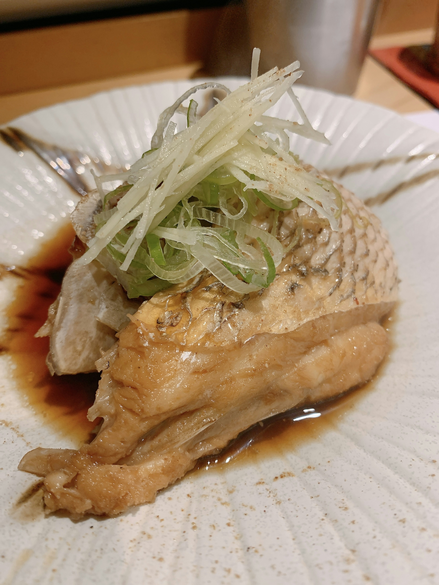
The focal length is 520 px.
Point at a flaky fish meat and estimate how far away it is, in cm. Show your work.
Location: (227, 360)
Edges: (45, 497), (388, 243)
Span in pixels = sqrt((388 - 45)**2 + (497 - 243)**2) = 427 px
Actual span ~ 11.9 cm
Distance from the camera = focal length * actual span / span in pixels = 520 * 11.9 / 427 = 14.5 cm
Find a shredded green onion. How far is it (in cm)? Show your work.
Location: (212, 193)
Edges: (115, 275), (303, 114)
Span in pixels = sqrt((303 - 115)**2 + (275 - 114)**2) = 248 px
Actual span ~ 6.8 cm
Distance from the camera = focal length * actual span / span in pixels = 520 * 6.8 / 248 = 14.3 cm
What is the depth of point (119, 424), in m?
0.135
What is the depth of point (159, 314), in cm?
14.0
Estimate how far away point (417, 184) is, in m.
0.213
